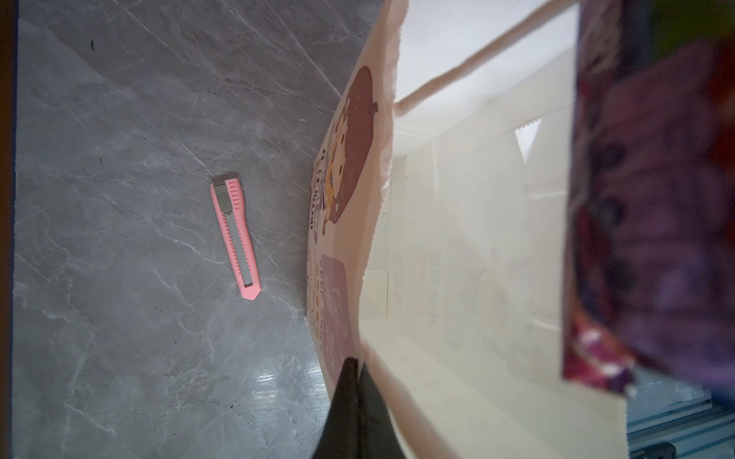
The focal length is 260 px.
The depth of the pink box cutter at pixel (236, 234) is 322 mm.
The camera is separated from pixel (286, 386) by 338 mm.
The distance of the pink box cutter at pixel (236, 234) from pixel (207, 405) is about 198 mm.
